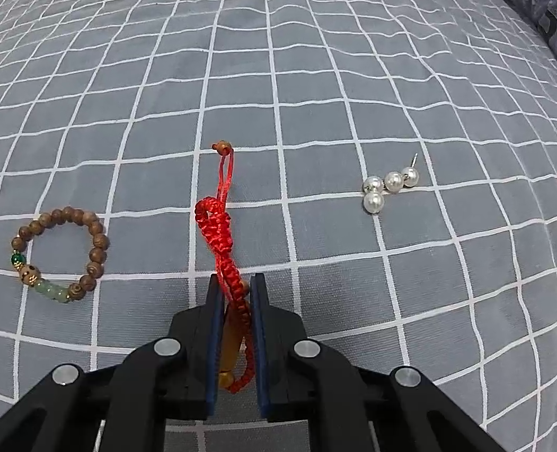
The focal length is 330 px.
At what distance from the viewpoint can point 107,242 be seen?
0.500 feet

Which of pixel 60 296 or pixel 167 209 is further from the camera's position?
pixel 167 209

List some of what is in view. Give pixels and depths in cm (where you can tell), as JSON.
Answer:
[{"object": "wooden-bead bracelet", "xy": [62, 255]}, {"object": "red braided cord bracelet", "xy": [219, 226]}, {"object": "pearl earring", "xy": [388, 183], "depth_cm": 18.2}]

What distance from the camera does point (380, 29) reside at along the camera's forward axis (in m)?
0.28

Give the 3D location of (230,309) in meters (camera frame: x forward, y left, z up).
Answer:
(0.109, 0.016, -0.029)

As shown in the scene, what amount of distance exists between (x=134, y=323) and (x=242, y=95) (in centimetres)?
16.1

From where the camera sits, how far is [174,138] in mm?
189

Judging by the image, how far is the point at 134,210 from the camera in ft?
0.54

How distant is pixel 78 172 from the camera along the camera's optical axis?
0.569ft

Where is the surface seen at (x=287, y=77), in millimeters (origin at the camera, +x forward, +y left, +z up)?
(222, -9, 108)

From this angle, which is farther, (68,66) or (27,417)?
(68,66)

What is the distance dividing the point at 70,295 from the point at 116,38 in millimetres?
242

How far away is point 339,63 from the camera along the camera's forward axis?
0.780 feet

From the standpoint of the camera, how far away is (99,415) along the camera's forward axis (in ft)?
0.19

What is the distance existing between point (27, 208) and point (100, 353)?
0.10m

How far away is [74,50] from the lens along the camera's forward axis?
0.23m

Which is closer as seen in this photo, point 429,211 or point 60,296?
point 60,296

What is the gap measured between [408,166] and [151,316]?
169 millimetres
